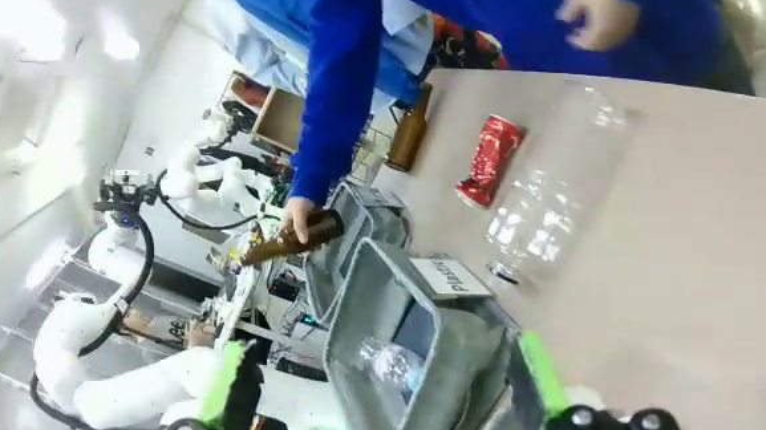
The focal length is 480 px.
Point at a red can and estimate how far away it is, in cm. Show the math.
Location: (489, 159)
Edge pixels: (470, 200), (508, 123)
Size in the image = sqrt((508 - 470)^2 + (200 - 123)^2) = 86 px
True size: about 11.7 cm
Depth = focal length * true size / size in the image = 480 * 11.7 / 86 = 65.3 cm
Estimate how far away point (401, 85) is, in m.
1.147
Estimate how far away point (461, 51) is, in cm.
117.4
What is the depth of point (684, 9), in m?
0.529
